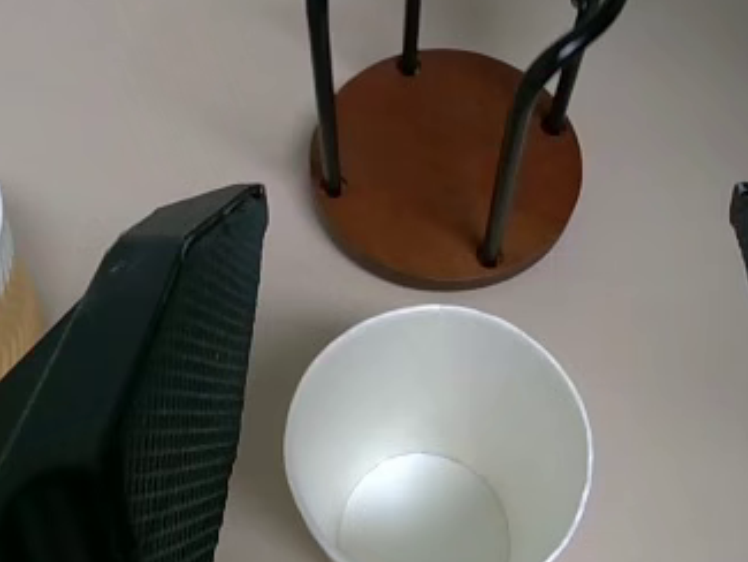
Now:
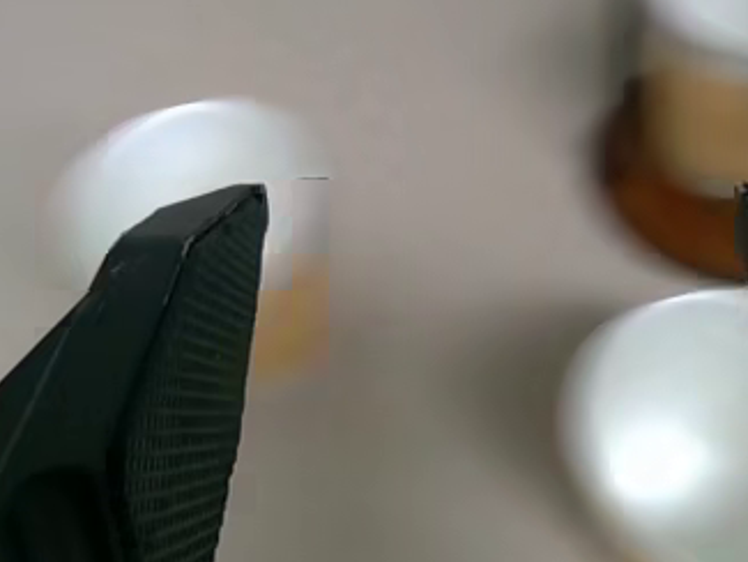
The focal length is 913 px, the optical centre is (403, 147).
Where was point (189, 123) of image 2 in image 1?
out of view
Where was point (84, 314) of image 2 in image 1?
on the gripper
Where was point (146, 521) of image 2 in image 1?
on the gripper
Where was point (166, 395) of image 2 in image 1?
on the gripper
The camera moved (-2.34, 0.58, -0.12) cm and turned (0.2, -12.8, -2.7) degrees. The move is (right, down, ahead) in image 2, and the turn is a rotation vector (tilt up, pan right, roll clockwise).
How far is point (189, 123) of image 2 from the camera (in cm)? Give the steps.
In image 1: out of view, so can't triangulate
Estimated depth ≈ 28.6 cm
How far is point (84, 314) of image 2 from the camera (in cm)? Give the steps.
In image 1: it moves with the camera, so can't triangulate
Estimated depth ≈ 7.2 cm
